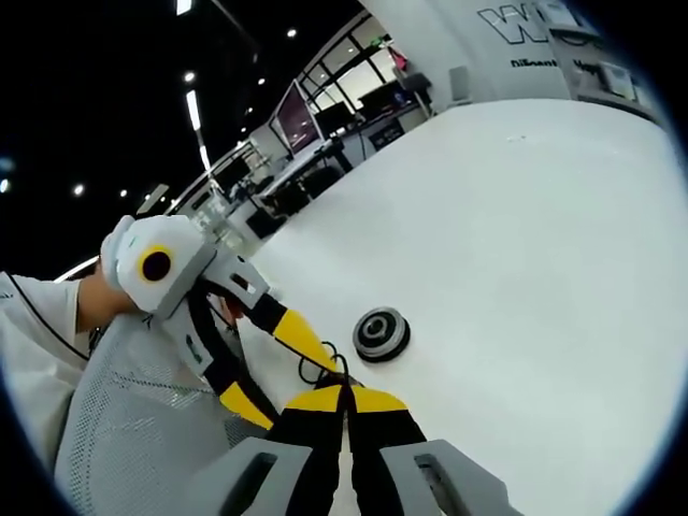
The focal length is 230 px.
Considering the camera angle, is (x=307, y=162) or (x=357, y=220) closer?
(x=357, y=220)

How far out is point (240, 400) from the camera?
0.12 metres

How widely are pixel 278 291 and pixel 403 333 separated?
0.23 m

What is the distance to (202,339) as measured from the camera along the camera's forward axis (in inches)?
5.53

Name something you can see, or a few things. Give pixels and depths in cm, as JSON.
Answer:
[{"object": "wheel", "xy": [381, 332], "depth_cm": 15.7}]

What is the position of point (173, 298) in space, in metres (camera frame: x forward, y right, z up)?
(0.136, -0.132, -0.018)

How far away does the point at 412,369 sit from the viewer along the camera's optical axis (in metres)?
0.14

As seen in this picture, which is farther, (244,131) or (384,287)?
(244,131)

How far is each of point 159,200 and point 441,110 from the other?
5.38m

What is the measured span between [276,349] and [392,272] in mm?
153

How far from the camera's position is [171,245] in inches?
4.65

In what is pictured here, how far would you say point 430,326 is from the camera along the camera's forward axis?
16.0 centimetres

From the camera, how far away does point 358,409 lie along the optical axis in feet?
0.26

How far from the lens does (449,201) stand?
0.850 feet

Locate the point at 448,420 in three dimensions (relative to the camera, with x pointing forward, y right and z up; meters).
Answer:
(0.104, 0.060, -0.087)

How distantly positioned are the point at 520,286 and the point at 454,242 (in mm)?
87

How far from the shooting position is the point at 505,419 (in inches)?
3.30

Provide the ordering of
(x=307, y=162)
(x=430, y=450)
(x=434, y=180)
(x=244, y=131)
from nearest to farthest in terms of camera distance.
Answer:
(x=430, y=450) < (x=434, y=180) < (x=307, y=162) < (x=244, y=131)
